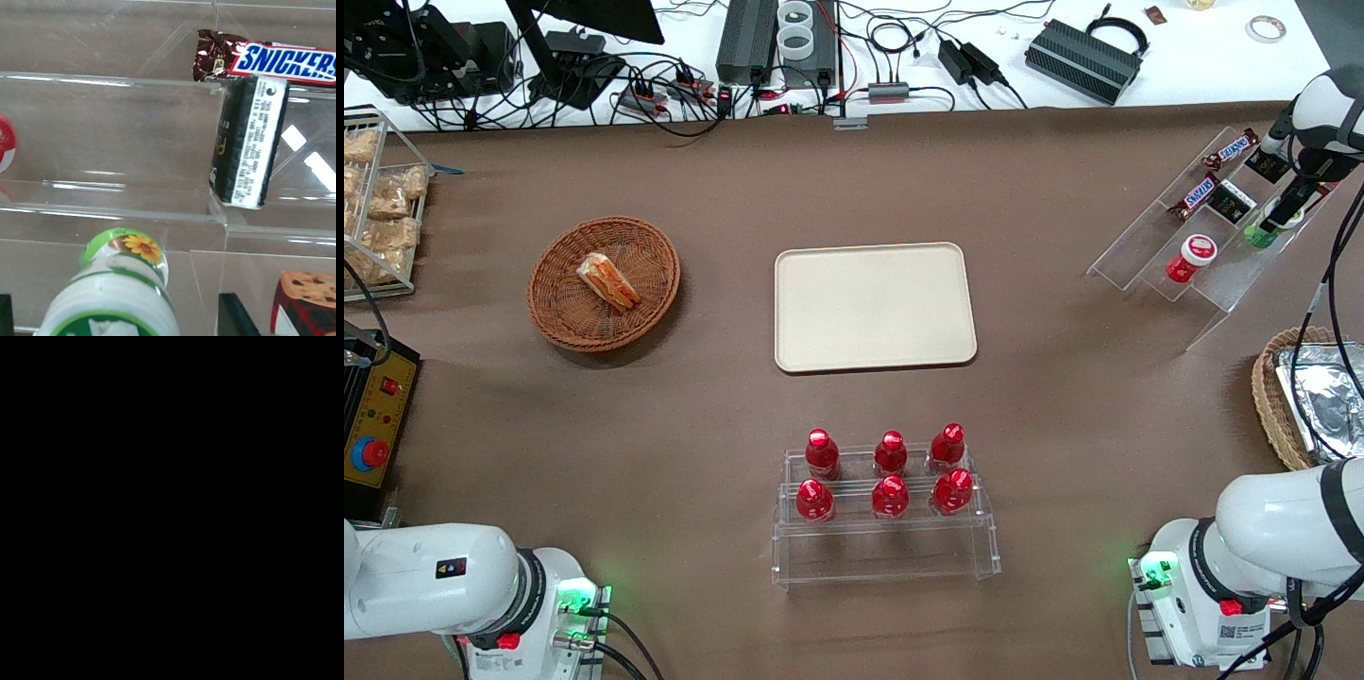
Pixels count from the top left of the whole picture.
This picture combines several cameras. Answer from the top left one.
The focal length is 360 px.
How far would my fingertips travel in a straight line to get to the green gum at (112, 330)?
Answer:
3 cm
